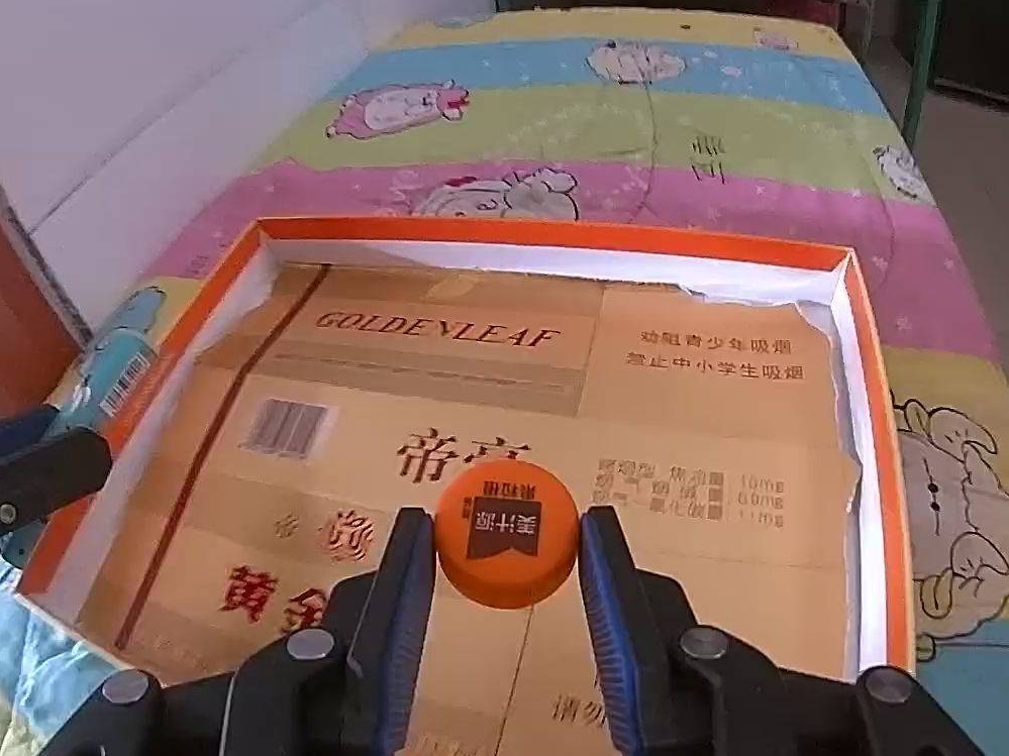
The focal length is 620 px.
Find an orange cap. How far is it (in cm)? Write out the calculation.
Pixel: (507, 523)
Opposite edges: (506, 459), (506, 608)
Size in the image = 608 - 459 = 149 px
True size ≈ 3.0 cm
Distance = focal length · true size / size in the image = 620 · 3.0 / 149 = 12.5 cm
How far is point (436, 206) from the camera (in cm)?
34.6
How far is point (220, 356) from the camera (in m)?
0.276
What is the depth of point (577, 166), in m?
0.363
